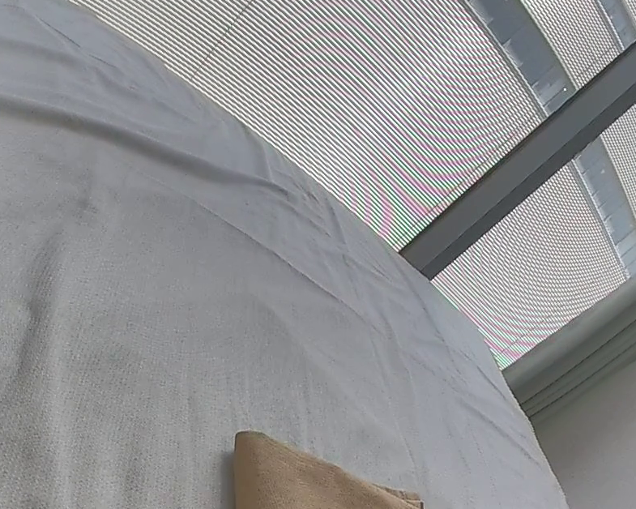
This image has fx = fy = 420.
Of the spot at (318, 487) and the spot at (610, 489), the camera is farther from the spot at (610, 489).
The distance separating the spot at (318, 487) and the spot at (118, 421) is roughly 13 cm.
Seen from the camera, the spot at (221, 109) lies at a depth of 105 cm.
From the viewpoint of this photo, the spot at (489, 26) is 121 cm away.
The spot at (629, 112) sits 130 cm from the camera.
